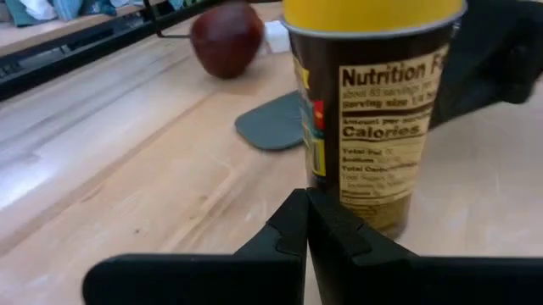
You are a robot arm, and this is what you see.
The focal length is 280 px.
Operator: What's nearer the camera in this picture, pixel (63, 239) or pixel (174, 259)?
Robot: Pixel (174, 259)
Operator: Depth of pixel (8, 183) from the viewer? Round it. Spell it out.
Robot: Twenty-three centimetres
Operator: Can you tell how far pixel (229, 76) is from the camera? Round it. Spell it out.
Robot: Thirty-one centimetres
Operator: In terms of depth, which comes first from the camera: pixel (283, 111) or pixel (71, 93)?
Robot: Pixel (283, 111)
